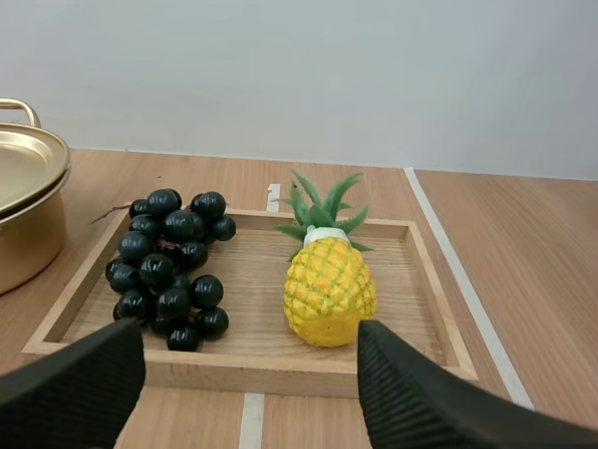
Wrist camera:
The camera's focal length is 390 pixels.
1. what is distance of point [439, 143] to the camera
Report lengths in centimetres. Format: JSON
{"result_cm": 47.4}
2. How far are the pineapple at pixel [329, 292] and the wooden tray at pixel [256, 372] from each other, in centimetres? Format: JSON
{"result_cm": 6.3}
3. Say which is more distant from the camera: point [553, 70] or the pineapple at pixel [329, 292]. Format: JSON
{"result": "point [553, 70]"}
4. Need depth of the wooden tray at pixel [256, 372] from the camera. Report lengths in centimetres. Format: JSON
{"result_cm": 22.3}
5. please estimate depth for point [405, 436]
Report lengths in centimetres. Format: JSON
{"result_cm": 7.6}
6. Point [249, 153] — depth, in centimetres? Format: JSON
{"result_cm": 48.3}
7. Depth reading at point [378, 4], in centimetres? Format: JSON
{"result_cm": 39.1}
